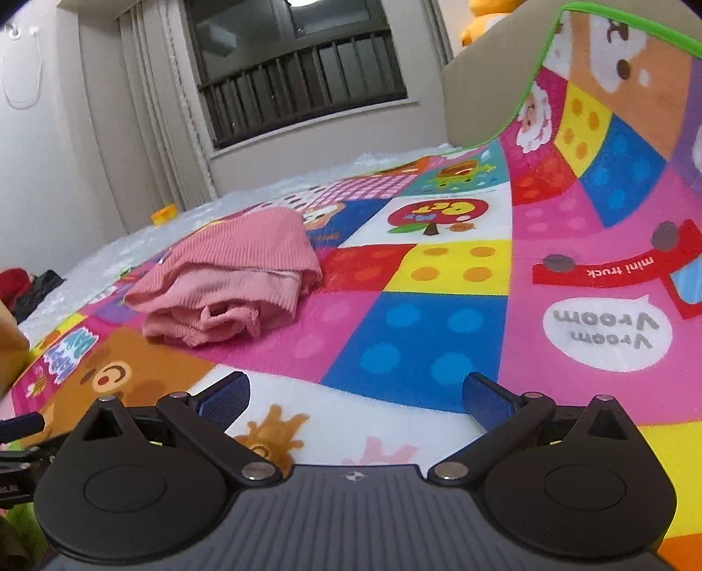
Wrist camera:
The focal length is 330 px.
How do point (368, 407) and point (364, 300) compare, which is closer to the camera? Answer in a sentence. It's point (368, 407).
Depth to point (500, 66), please. Answer in a sentence. The depth is 48.8 cm.
Say the depth of point (406, 168). Tell me briefly. 74.0 cm from the camera.
Camera-to-point (182, 360) range? Tell me briefly. Approximately 24.4 cm.
depth of point (383, 297)
Answer in a sentence. The depth is 24.8 cm.
What depth does the camera see point (317, 404) at? Answer in a sentence. It's 16.7 cm away.
how far apart point (368, 407) and point (364, 300)
Answer in a sentence. I get 10.6 cm.
How far are point (182, 360) and point (500, 66) from each other? Answer in a sentence. They're about 72.3 cm apart.
